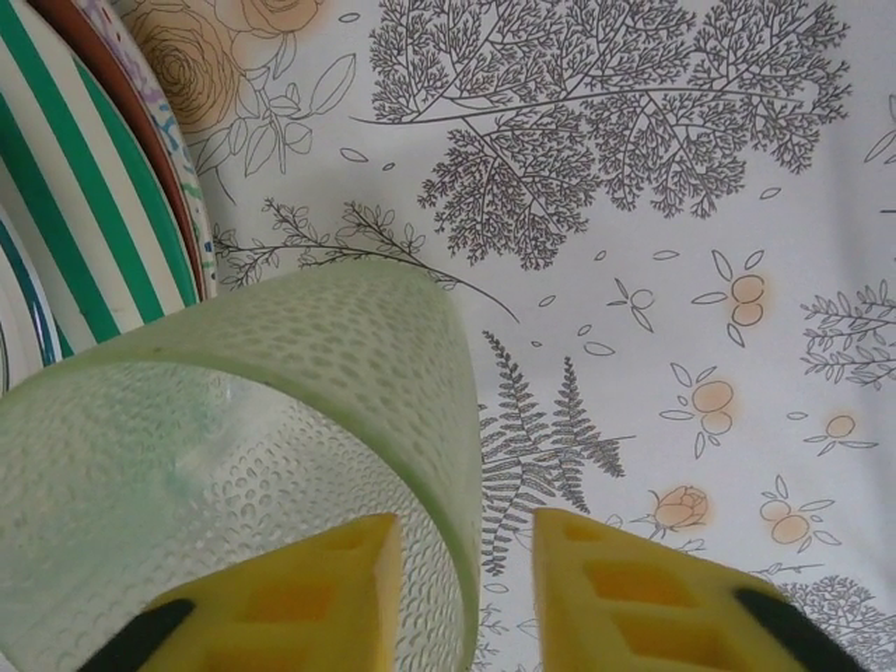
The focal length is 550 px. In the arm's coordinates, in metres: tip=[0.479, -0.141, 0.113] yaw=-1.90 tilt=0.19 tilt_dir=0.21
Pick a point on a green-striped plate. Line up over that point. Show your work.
Green-striped plate: pixel (81, 195)
Where the gripper would land: (463, 536)
Gap right in the picture ≈ -0.122 m
Gap up in the picture ≈ 0.057 m
Picture right, in the arm's axes = (cos(yaw), sin(yaw)) = (cos(-1.90), sin(-1.90)) = (-0.323, -0.946)
Picture up, in the arm's axes = (-sin(yaw), cos(yaw)) = (0.946, -0.323)
Move = gap right × picture right + gap up × picture up = -0.122 × (-0.323, -0.946) + 0.057 × (0.946, -0.323) = (0.093, 0.097) m
Goal = tip + move = (0.479, -0.141) + (0.093, 0.097) = (0.572, -0.044) m
Distance to move = √(0.093² + 0.097²) = 0.134 m
Already lined up (within 0.02 m)? 0.134 ≥ 0.02, so no
